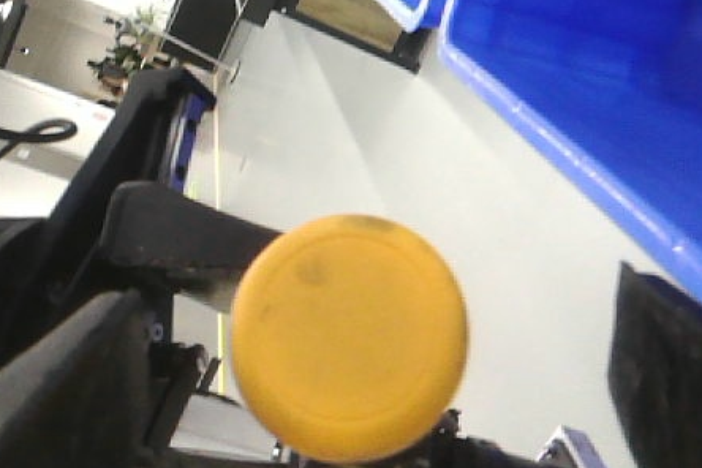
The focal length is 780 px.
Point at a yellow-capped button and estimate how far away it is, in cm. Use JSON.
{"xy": [348, 312], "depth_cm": 12.3}
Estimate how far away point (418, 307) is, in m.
0.122
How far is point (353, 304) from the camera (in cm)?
12.3
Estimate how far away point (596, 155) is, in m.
0.317
